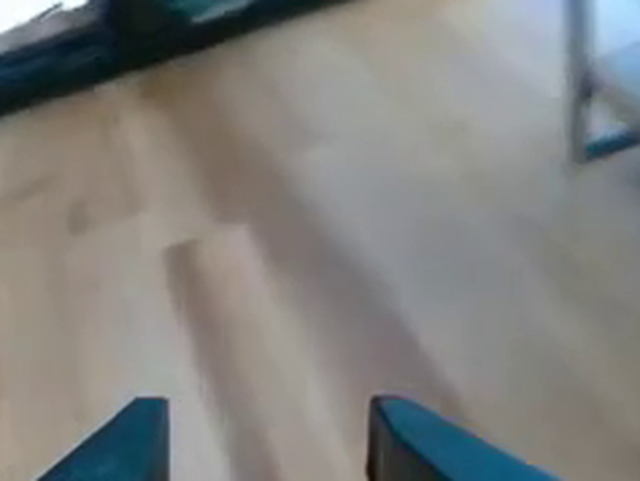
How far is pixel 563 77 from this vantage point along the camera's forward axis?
50.3 centimetres

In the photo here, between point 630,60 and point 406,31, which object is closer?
point 630,60

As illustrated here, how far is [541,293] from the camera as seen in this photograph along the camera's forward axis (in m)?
0.367

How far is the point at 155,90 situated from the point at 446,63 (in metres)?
0.190

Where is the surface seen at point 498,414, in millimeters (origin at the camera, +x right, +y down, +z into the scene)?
(61, 62, 320)

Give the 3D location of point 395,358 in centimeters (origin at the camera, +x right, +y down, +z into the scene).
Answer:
(2.8, 4.6, 35.1)

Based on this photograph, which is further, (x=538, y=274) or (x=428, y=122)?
(x=428, y=122)

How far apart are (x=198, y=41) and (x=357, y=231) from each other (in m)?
0.266

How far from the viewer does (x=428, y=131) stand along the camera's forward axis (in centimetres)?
48.4

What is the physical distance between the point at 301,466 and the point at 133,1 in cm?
39.0

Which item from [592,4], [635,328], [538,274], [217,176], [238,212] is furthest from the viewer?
[592,4]

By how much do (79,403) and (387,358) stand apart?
128mm

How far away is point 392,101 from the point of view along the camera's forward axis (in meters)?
0.515

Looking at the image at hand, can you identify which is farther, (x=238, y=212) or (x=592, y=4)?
(x=592, y=4)

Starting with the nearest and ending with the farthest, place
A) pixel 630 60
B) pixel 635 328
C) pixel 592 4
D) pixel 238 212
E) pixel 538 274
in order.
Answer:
pixel 635 328 < pixel 538 274 < pixel 630 60 < pixel 238 212 < pixel 592 4

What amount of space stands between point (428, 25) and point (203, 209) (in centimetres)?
22.0

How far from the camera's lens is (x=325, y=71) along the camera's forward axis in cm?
56.2

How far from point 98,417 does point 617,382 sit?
19.6cm

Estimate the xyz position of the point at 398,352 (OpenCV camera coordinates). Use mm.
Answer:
(29, 44, 352)

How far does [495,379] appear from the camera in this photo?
0.334 meters

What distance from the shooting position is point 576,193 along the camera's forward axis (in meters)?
0.417

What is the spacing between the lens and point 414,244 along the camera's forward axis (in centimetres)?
40.7

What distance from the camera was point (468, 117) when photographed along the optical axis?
1.597 feet
